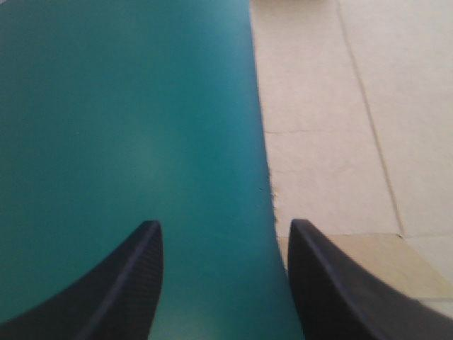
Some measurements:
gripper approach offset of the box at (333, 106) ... 0.22 meters.
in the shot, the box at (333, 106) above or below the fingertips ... Above.
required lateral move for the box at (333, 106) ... Right.
